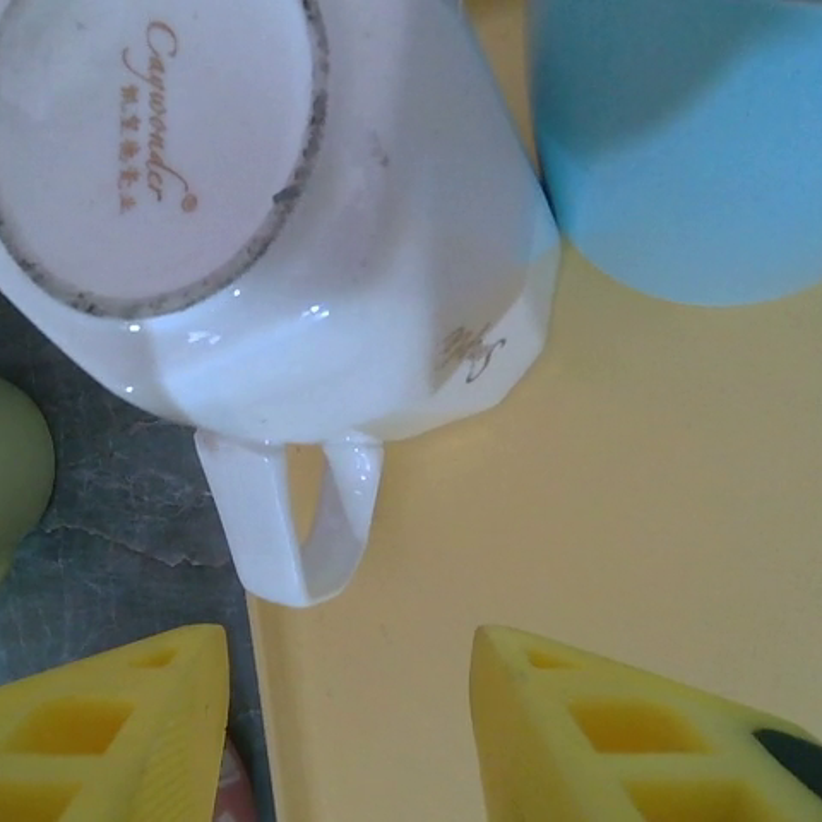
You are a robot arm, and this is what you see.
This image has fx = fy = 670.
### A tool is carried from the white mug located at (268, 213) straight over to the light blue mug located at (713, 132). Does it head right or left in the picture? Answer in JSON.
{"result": "right"}

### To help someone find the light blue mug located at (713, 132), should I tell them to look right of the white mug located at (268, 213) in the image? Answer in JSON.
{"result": "yes"}

